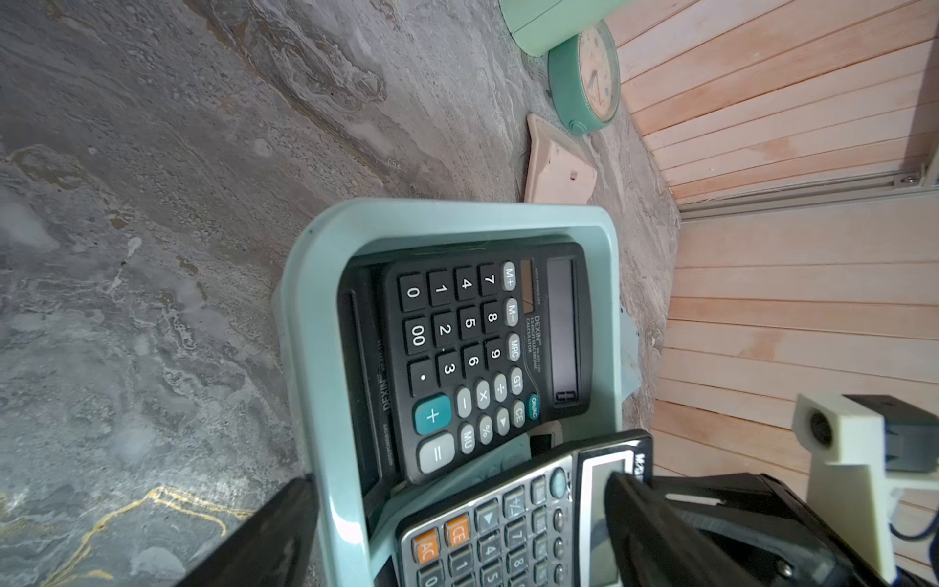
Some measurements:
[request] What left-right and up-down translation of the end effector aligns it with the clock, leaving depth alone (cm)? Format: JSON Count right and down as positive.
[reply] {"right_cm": 14.2, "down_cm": -15.0}
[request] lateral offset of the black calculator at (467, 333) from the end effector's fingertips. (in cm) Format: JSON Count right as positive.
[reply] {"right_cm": 0.4}
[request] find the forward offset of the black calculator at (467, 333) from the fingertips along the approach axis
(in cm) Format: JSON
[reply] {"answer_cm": 9.6}
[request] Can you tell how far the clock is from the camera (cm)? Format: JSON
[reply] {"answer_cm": 38.3}
